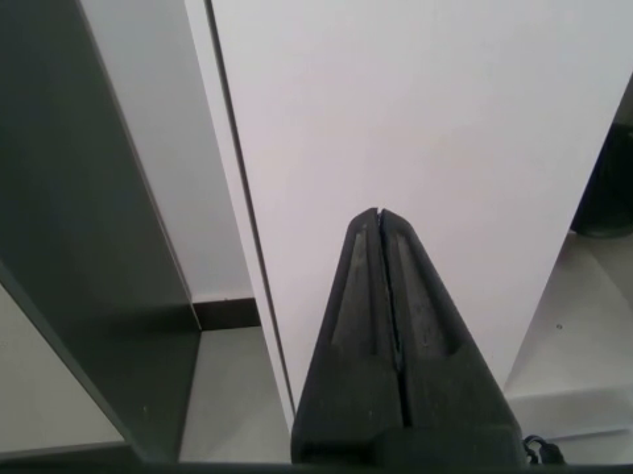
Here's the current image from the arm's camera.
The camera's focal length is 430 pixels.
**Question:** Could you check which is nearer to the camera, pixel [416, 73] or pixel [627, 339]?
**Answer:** pixel [416, 73]

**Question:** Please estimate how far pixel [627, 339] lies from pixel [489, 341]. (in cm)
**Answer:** ~26.7 cm

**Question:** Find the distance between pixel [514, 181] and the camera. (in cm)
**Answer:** ~30.7 cm

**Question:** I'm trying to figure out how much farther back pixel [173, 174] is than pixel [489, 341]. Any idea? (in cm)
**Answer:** ~17.9 cm

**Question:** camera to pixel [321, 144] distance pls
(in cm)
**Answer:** ~28.2 cm

